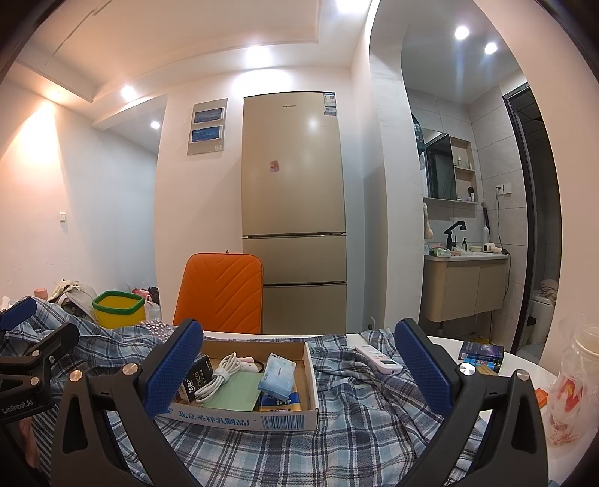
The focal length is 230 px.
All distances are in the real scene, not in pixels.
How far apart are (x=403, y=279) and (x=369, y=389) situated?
1.025m

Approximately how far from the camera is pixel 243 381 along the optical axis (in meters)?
0.283

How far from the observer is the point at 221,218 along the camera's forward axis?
1610mm

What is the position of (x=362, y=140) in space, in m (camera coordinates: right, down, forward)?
(0.463, -0.820, 1.491)

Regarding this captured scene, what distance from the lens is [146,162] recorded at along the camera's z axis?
2.744 m

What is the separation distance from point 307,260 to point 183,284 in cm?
58.7

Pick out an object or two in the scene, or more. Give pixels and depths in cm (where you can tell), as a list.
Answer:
- white remote (378,359): 32.8 cm
- crumpled blue plaid shirt (355,423): 22.0 cm
- plastic cup (588,344)
- shallow cardboard box (240,417): 20.6 cm

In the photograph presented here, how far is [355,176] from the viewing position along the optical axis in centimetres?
159.3

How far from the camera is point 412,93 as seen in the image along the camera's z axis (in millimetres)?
1511

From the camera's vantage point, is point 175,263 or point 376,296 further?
point 175,263

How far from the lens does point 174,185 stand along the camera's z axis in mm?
1589

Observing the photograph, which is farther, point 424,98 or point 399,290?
point 424,98

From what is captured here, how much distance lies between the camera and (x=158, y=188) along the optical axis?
5.218 feet

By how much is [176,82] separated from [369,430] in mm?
2545

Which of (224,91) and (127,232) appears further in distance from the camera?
(127,232)

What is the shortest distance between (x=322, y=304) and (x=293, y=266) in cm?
24.5

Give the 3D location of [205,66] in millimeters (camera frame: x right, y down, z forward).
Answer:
(-813, -1611, 1367)

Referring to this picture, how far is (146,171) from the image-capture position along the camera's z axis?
276.4 centimetres
